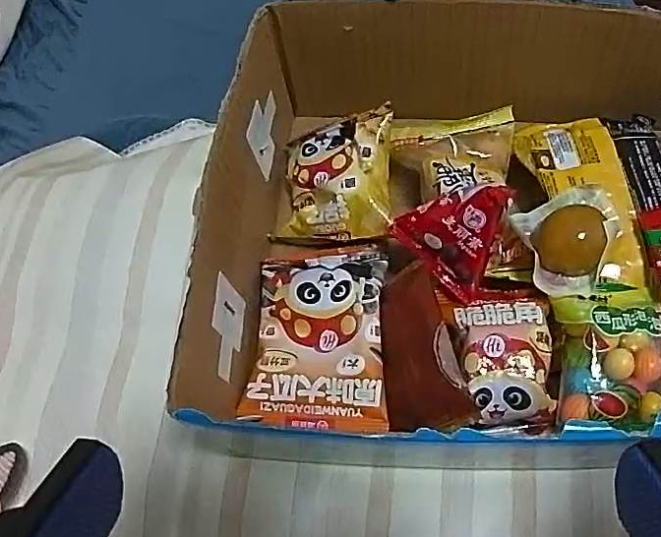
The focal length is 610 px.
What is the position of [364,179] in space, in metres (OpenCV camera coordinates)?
(0.020, -0.053, 0.356)

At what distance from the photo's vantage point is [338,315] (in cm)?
33.0

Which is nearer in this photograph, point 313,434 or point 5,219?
point 313,434

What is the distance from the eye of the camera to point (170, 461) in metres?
0.33

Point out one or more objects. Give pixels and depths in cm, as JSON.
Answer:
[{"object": "smaller panda packet", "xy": [500, 361], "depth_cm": 29.4}, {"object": "dark bar packet", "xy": [647, 174], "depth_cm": 33.7}, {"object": "orange panda packet", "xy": [320, 341], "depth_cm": 32.9}, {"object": "red triangular packet", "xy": [455, 238], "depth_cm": 30.8}]

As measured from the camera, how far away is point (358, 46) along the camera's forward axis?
370 mm

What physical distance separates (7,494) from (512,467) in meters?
0.31

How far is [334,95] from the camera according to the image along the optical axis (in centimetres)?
41.1

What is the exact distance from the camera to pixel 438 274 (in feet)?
1.05

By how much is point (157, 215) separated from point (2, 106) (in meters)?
0.84

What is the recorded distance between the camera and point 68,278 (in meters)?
0.39

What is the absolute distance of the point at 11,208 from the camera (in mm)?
427

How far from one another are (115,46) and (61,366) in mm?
875

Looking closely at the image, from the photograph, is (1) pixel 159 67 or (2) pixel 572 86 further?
(1) pixel 159 67

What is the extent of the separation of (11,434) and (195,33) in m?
0.89

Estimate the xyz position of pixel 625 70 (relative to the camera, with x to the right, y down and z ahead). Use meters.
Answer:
(0.195, -0.132, 0.352)

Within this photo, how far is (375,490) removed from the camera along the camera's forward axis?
0.32 m

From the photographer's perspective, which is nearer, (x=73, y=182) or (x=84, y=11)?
(x=73, y=182)
